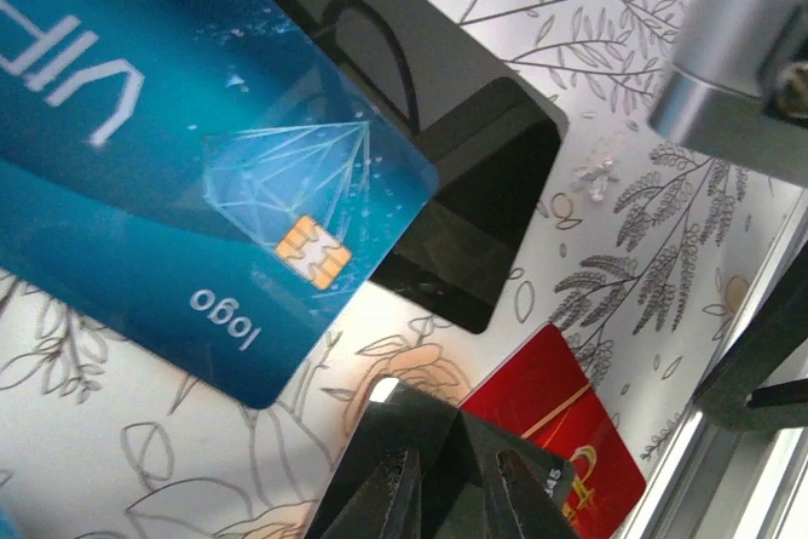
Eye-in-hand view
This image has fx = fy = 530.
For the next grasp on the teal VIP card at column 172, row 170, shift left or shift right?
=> Easy: left.
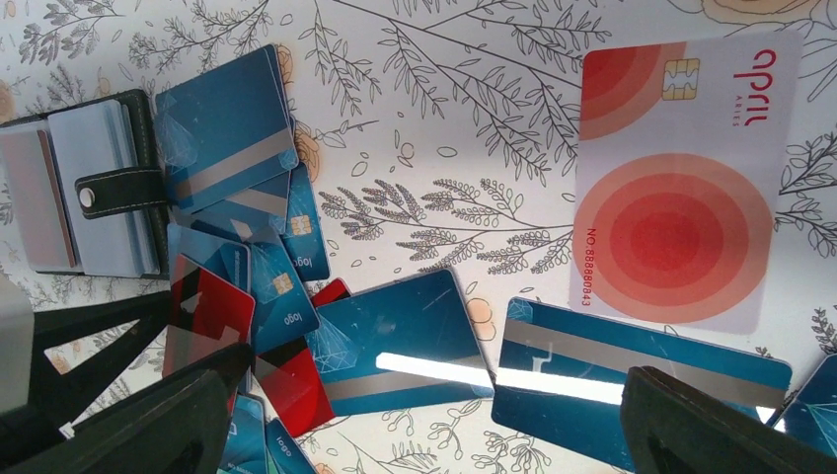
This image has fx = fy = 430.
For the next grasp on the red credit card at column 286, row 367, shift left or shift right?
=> Easy: left.
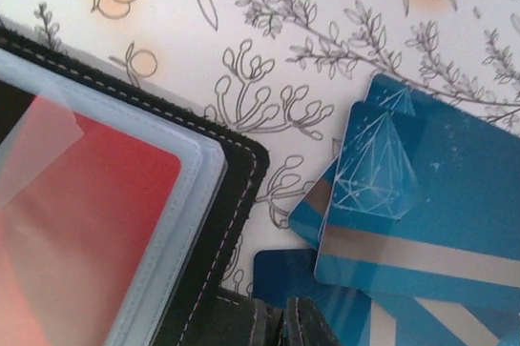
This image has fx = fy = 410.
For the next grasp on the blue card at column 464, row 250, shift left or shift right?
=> Easy: right.
